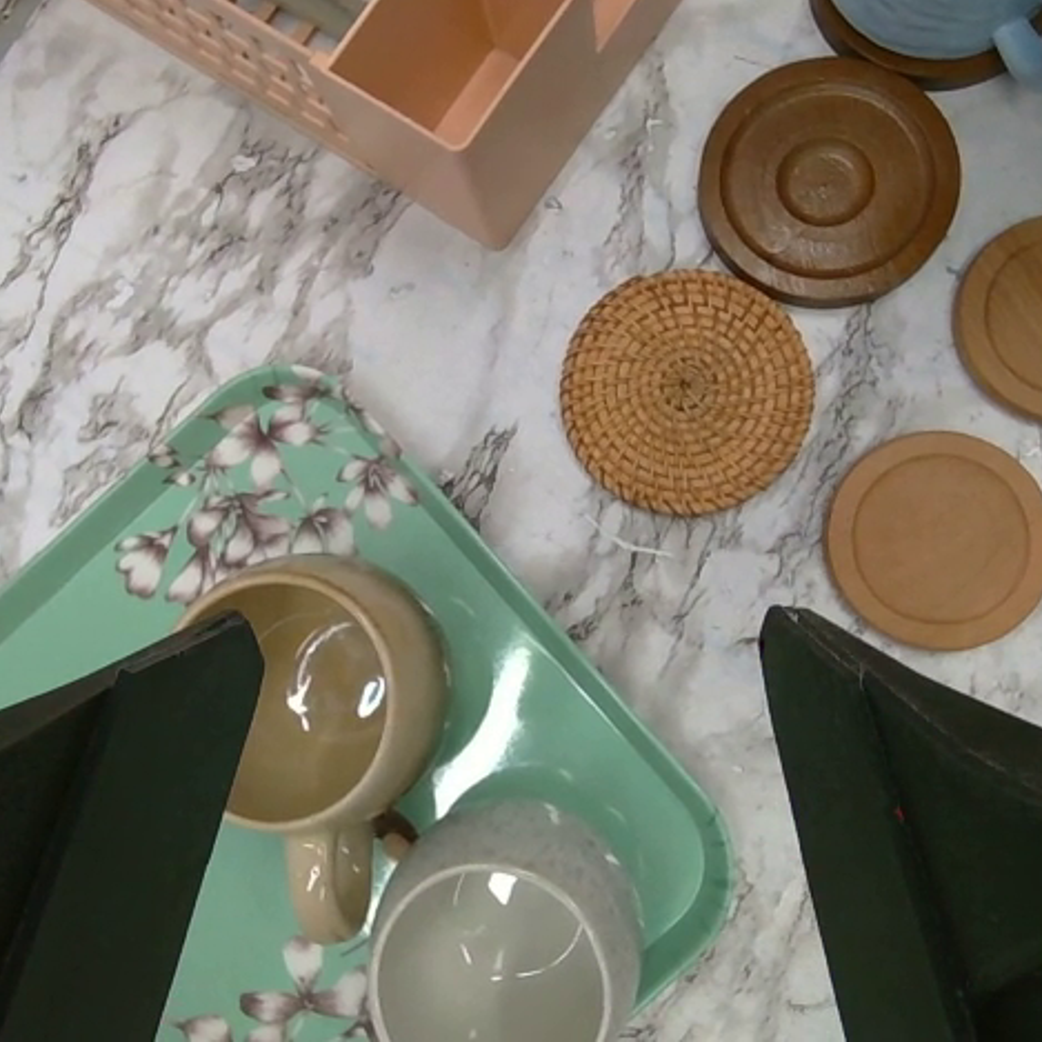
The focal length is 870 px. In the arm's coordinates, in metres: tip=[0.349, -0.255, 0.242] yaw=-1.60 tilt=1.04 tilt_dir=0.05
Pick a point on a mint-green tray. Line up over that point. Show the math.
Mint-green tray: at (283, 465)
Where the gripper would land: (597, 649)
Offset right in the image ≈ -0.137 m
Offset up in the image ≈ 0.082 m
Image right, in the arm's axes = (cos(yaw), sin(yaw)) = (cos(-1.60), sin(-1.60)) = (-0.029, -1.000)
Image up, in the arm's axes = (-sin(yaw), cos(yaw)) = (1.000, -0.029)
Move = offset right * image right + offset up * image up = -0.137 * (-0.029, -1.000) + 0.082 * (1.000, -0.029) = (0.086, 0.135) m
Target = tip + move = (0.349, -0.255) + (0.086, 0.135) = (0.435, -0.120) m
Distance to move = sqrt(0.086^2 + 0.135^2) = 0.160 m
Lined up to begin with (within 0.02 m)? 0.160 >= 0.02, so no
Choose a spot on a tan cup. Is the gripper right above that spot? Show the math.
Tan cup: at (347, 725)
Where the gripper would land: (597, 649)
Offset right in the image ≈ -0.102 m
Offset up in the image ≈ -0.031 m
Image right, in the arm's axes = (cos(yaw), sin(yaw)) = (cos(-1.60), sin(-1.60)) = (-0.029, -1.000)
Image up, in the arm's axes = (-sin(yaw), cos(yaw)) = (1.000, -0.029)
Move = offset right * image right + offset up * image up = -0.102 * (-0.029, -1.000) + (-0.031) * (1.000, -0.029) = (-0.028, 0.103) m
Target = tip + move = (0.349, -0.255) + (-0.028, 0.103) = (0.321, -0.152) m
Distance to move = sqrt((-0.028)^2 + 0.103^2) = 0.107 m
Lined up (within 0.02 m)? 0.107 >= 0.02, so no
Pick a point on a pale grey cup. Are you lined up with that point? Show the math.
Pale grey cup: at (505, 925)
Where the gripper would land: (597, 649)
Offset right in the image ≈ -0.038 m
Offset up in the image ≈ -0.110 m
Image right, in the arm's axes = (cos(yaw), sin(yaw)) = (cos(-1.60), sin(-1.60)) = (-0.029, -1.000)
Image up, in the arm's axes = (-sin(yaw), cos(yaw)) = (1.000, -0.029)
Move = offset right * image right + offset up * image up = -0.038 * (-0.029, -1.000) + (-0.110) * (1.000, -0.029) = (-0.109, 0.041) m
Target = tip + move = (0.349, -0.255) + (-0.109, 0.041) = (0.240, -0.214) m
Distance to move = sqrt((-0.109)^2 + 0.041^2) = 0.116 m
Lined up (within 0.02 m)? 0.116 >= 0.02, so no
